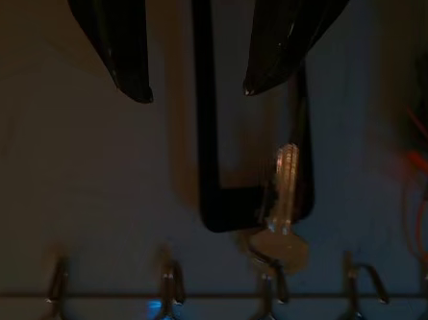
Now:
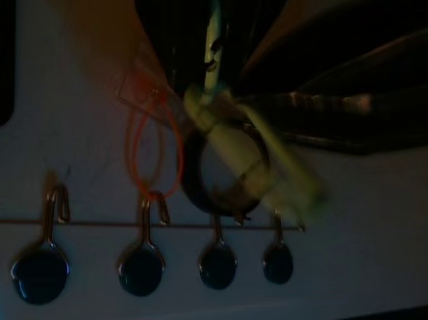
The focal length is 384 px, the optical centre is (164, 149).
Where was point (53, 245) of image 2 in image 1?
[360, 316]
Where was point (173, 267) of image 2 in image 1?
out of view
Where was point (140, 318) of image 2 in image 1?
out of view
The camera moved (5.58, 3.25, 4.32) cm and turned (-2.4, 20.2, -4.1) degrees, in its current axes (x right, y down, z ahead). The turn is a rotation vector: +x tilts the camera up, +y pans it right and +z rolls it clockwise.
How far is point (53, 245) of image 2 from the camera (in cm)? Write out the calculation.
Match in image 1: (360, 316)
Lens distortion: small
Corrected for the turn = (360, 316) rotated by (2.4, -20.2, 4.1) degrees = (198, 289)
Parallax in x = 198 − 53 = 145 px
Pixels from centre = 198 − 164 = 34 px
Depth = (focal length × move right − pixels from centre × move ahead) ÷ parallax = (384 × 5.58 − 34 × 4.32) ÷ 145 = (2142.72 − 146.88) ÷ 145 = 1995.84 ÷ 145 = 13.8 cm
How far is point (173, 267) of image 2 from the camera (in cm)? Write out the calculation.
Match in image 1: out of view, so can't triangulate
Depth by eye ≈ 16.0 cm
